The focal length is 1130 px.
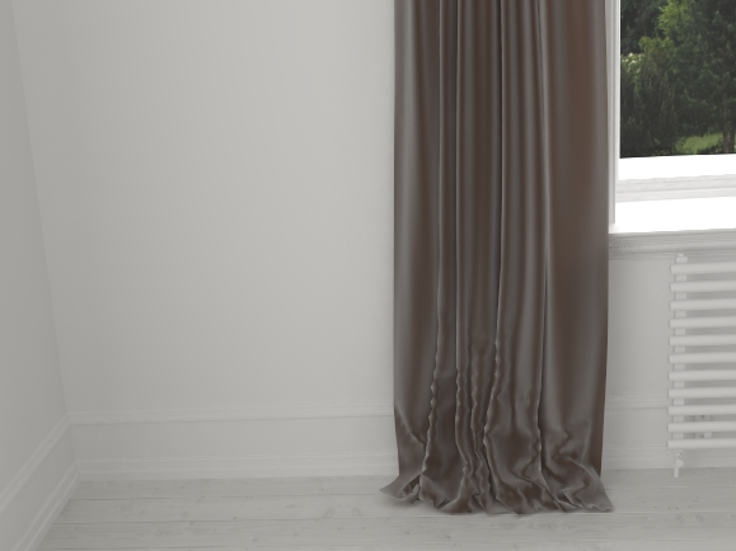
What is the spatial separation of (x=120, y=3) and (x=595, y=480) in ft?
5.70

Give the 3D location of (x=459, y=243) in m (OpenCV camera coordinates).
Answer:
(0.23, -0.08, 2.86)

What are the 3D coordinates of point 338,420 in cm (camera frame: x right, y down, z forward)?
(-8, 41, 314)

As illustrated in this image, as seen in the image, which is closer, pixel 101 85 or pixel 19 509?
pixel 19 509

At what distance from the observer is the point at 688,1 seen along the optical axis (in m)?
3.18

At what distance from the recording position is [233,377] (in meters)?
3.13

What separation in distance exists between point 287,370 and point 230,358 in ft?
0.53

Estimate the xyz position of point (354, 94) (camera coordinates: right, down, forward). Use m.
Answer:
(-0.04, -0.47, 2.92)

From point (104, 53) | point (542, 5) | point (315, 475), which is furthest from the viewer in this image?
point (315, 475)

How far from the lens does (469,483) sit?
2.92 metres

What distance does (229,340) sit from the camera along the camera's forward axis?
122 inches

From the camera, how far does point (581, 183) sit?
2816mm

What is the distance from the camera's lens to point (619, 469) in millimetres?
3130

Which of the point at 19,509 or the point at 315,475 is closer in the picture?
the point at 19,509

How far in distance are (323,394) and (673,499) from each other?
0.96 m

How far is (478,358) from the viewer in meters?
2.97

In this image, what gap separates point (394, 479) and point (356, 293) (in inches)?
20.9

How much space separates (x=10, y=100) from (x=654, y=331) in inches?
70.4

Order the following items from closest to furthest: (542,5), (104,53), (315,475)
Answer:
(542,5)
(104,53)
(315,475)

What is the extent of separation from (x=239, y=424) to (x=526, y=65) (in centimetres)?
125

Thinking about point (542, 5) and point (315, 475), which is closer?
point (542, 5)

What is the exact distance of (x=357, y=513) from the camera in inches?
115

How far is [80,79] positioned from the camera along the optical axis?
2.94 metres
